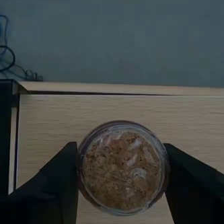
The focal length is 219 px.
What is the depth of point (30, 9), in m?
1.110
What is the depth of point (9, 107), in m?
0.111
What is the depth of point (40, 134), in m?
0.137
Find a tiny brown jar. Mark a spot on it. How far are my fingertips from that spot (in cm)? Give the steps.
Where the fingertips would meet: at (123, 154), depth ≈ 11.0 cm
Tiny brown jar: at (122, 169), depth ≈ 8.7 cm
Ahead = object depth - fingertip depth = 8.7 - 11.0 = -2.3 cm
Right of the fingertips ≈ -0.3 cm
Down from the fingertips ≈ 0.2 cm
Straight-line distance = √(ahead² + right² + down²) = √((-2.3)² + (-0.3)² + 0.2²) = 2.3 cm
